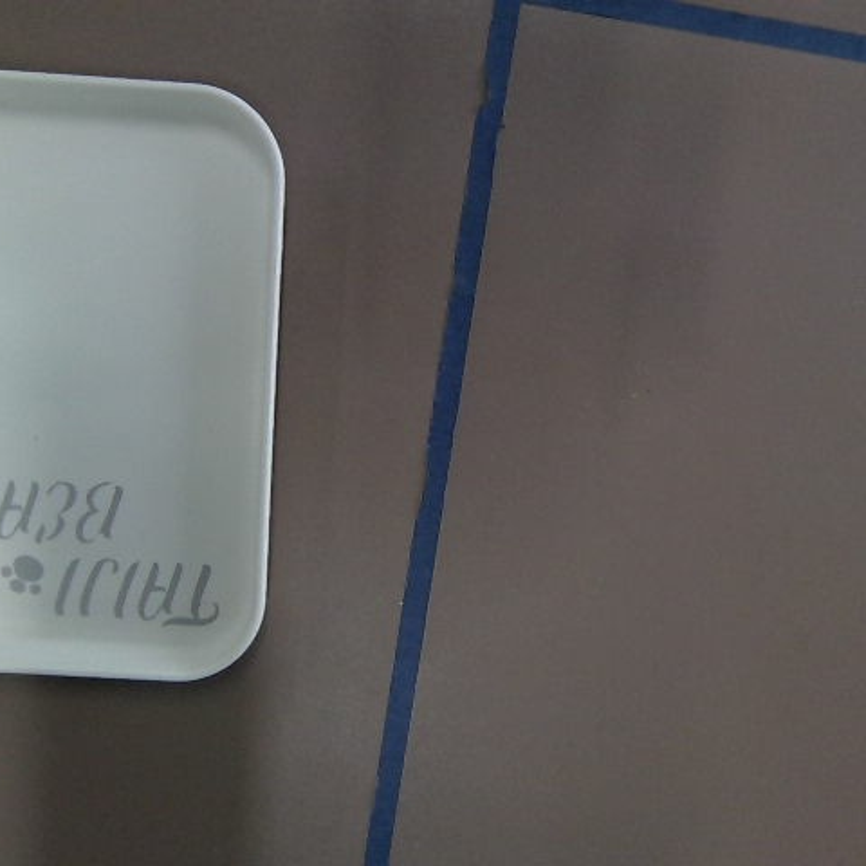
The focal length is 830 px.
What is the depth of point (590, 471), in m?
0.34
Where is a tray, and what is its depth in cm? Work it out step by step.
Location: (91, 273)
Edge pixels: (47, 674), (72, 75)
Span in pixels = sqrt((72 - 47)^2 + (674 - 75)^2) = 600 px
Real span: about 22.9 cm
Depth = focal length * real span / span in pixels = 830 * 22.9 / 600 = 31.7 cm
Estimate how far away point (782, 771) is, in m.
0.35
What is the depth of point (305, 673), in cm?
33.8
